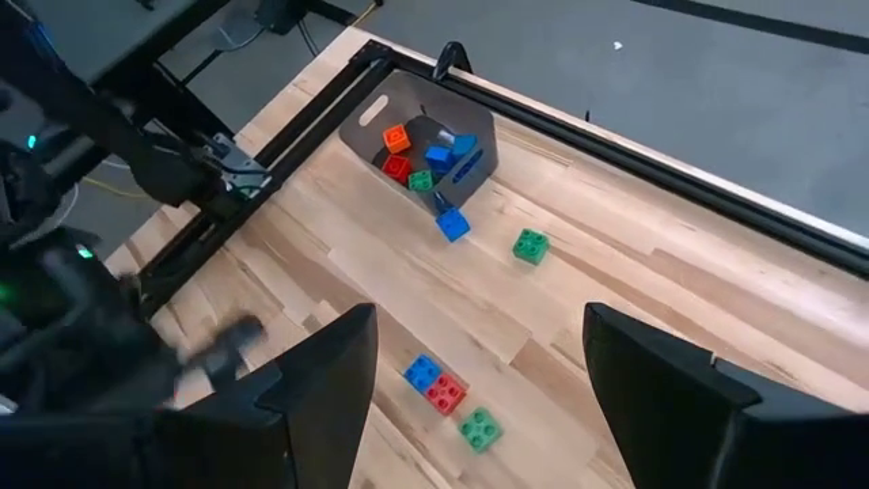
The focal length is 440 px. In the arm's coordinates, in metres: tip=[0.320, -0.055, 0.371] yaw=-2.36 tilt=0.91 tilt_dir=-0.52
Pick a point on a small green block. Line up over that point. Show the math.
Small green block: pixel (481, 429)
Going straight down, the gripper lands at: (581, 447)
Error right in the image ≈ -0.094 m
Error up in the image ≈ 0.017 m
Image right, in the arm's axes = (cos(yaw), sin(yaw)) = (cos(-2.36), sin(-2.36)) = (-0.710, -0.704)
Image up, in the arm's axes = (-sin(yaw), cos(yaw)) = (0.704, -0.710)
Move = error right * image right + error up * image up = -0.094 * (-0.710, -0.704) + 0.017 * (0.704, -0.710) = (0.079, 0.054) m
New position = tip + move = (0.320, -0.055) + (0.079, 0.054) = (0.399, -0.001) m
Length of the move = sqrt(0.079^2 + 0.054^2) = 0.096 m
Already lined up (within 0.02 m)? 0.096 >= 0.02, so no
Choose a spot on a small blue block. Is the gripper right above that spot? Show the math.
Small blue block: pixel (424, 371)
Going straight down, the gripper lands at: (581, 447)
Error right in the image ≈ -0.155 m
Error up in the image ≈ 0.079 m
Image right, in the arm's axes = (cos(yaw), sin(yaw)) = (cos(-2.36), sin(-2.36)) = (-0.710, -0.704)
Image up, in the arm's axes = (-sin(yaw), cos(yaw)) = (0.704, -0.710)
Move = error right * image right + error up * image up = -0.155 * (-0.710, -0.704) + 0.079 * (0.704, -0.710) = (0.166, 0.053) m
New position = tip + move = (0.320, -0.055) + (0.166, 0.053) = (0.486, -0.002) m
Length of the move = sqrt(0.166^2 + 0.053^2) = 0.174 m
Lined up (within 0.02 m)? 0.174 >= 0.02, so no
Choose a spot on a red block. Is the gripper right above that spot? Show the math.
Red block: pixel (444, 394)
Going straight down, the gripper lands at: (581, 447)
Error right in the image ≈ -0.134 m
Error up in the image ≈ 0.055 m
Image right, in the arm's axes = (cos(yaw), sin(yaw)) = (cos(-2.36), sin(-2.36)) = (-0.710, -0.704)
Image up, in the arm's axes = (-sin(yaw), cos(yaw)) = (0.704, -0.710)
Move = error right * image right + error up * image up = -0.134 * (-0.710, -0.704) + 0.055 * (0.704, -0.710) = (0.134, 0.055) m
New position = tip + move = (0.320, -0.055) + (0.134, 0.055) = (0.454, 0.000) m
Length of the move = sqrt(0.134^2 + 0.055^2) = 0.145 m
Lined up (within 0.02 m)? 0.145 >= 0.02, so no
